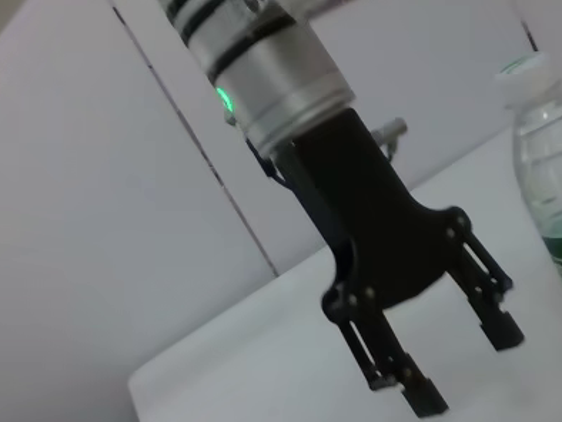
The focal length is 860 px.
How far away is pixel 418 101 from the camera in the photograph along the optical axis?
1.008 metres

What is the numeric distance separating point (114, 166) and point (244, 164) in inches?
5.48

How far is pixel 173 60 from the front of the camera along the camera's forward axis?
3.043ft

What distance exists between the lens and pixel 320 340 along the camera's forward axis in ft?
2.480

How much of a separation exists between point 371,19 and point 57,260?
0.429 m

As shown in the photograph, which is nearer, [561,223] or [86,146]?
[561,223]

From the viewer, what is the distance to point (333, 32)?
3.173 ft

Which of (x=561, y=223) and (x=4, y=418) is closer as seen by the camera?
(x=561, y=223)

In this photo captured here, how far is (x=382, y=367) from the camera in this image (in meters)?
0.441

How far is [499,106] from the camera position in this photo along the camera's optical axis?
103.4cm

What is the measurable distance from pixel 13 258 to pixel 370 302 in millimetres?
565

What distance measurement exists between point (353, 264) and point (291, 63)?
0.336ft

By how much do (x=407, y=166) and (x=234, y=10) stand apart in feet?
2.055

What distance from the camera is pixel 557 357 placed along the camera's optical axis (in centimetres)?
53.3

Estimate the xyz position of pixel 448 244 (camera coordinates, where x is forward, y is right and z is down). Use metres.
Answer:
(0.442, 0.087, 0.017)

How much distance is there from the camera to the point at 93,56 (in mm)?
903

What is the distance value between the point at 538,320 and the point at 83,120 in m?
0.524

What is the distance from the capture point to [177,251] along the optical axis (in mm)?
956

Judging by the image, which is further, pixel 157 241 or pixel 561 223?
pixel 157 241

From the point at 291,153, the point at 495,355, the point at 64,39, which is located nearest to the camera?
the point at 291,153

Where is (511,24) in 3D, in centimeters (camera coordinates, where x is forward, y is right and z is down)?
(102.0, 27.2, -22.0)

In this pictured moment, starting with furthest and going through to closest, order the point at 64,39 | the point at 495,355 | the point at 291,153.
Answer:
the point at 64,39 > the point at 495,355 > the point at 291,153

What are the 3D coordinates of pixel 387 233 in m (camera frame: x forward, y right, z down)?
(0.431, 0.053, 0.011)
